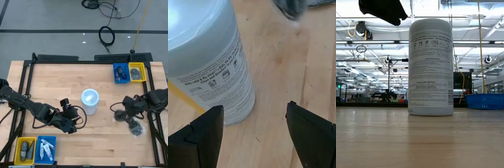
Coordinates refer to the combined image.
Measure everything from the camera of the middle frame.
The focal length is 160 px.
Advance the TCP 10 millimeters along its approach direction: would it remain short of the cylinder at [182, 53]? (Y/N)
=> Y
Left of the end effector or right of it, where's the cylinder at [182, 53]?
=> left
